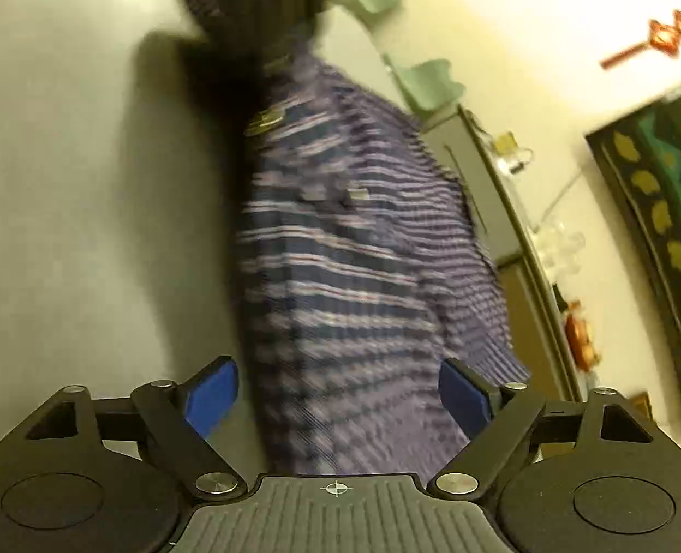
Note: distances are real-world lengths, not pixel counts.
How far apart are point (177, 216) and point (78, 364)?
93 mm

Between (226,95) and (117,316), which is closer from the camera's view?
(117,316)

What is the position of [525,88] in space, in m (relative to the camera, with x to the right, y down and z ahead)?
(0.772, -0.798, 1.451)

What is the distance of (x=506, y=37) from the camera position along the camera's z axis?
1.478 meters

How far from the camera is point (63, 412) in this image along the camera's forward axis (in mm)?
74

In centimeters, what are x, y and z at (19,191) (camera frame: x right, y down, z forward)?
(-13.7, -3.8, 13.1)

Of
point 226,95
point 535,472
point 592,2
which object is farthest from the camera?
point 592,2

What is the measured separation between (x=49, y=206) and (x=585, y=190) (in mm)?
1614

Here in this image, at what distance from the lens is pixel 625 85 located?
119.3 cm

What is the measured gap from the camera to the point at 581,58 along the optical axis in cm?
129.2

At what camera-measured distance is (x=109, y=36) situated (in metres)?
0.198

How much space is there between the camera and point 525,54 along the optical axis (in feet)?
4.714

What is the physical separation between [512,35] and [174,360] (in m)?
1.906

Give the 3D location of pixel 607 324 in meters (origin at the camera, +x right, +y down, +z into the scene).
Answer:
(0.998, 0.168, 1.275)

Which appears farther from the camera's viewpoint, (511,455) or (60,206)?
(60,206)

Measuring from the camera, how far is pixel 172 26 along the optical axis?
248 millimetres

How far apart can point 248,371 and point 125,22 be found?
24.8 cm

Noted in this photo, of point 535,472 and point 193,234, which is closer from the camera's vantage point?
point 535,472

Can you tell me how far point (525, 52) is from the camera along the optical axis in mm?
1437

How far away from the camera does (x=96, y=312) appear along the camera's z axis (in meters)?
0.144

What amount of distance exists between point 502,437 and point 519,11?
2004 millimetres

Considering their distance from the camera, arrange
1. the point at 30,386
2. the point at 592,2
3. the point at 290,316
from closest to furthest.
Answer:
1. the point at 30,386
2. the point at 290,316
3. the point at 592,2

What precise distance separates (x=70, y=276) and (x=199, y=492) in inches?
4.96
